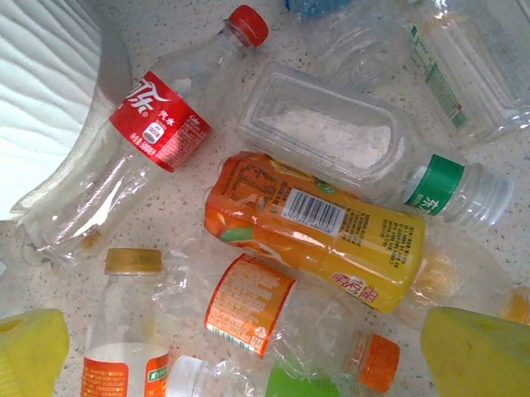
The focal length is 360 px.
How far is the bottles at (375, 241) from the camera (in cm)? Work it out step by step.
True size ≈ 5.3 cm
Edges: (355, 295), (388, 209)
Size in the image = √((388 − 355)² + (295 − 209)²) = 92 px
Distance from the camera = focal length × true size ÷ size in the image = 360 × 5.3 ÷ 92 = 20.7 cm
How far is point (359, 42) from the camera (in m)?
0.215
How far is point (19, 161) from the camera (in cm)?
23.5
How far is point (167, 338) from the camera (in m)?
0.278
